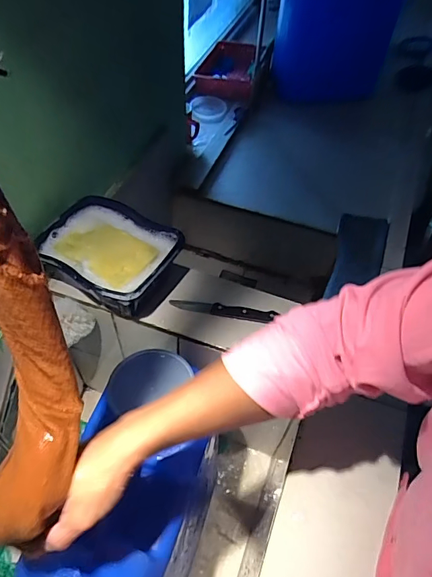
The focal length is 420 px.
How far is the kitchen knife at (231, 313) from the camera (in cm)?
68.7
